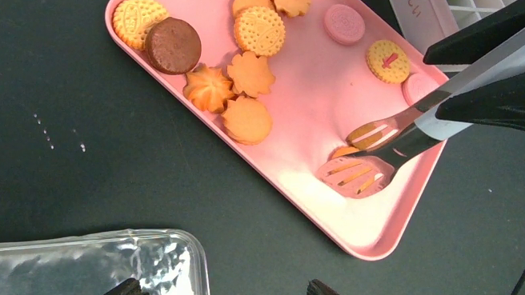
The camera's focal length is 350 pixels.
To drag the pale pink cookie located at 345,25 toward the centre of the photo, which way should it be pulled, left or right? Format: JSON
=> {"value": "left"}
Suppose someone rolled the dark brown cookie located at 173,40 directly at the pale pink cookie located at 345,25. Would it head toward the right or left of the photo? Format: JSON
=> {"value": "right"}
